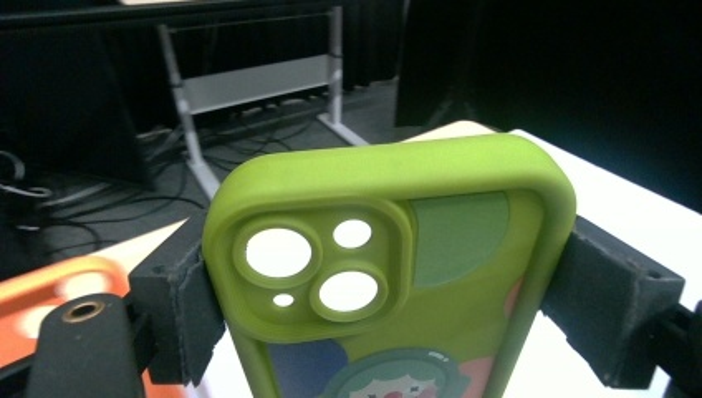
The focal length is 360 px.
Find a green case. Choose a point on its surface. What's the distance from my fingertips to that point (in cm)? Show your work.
Where the fingertips would meet: pixel (381, 223), depth ~ 11.4 cm
Green case: pixel (383, 246), depth ~ 7.2 cm
Forward = object depth - fingertip depth = 7.2 - 11.4 = -4.2 cm
Right of the fingertips ~ -0.3 cm
Down from the fingertips ~ 0.2 cm
Total distance = sqrt(forward**2 + right**2 + down**2) = sqrt((-4.2)**2 + (-0.3)**2 + 0.2**2) = 4.2 cm
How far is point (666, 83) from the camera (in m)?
0.828
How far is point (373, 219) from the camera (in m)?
0.069
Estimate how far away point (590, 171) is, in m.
0.493
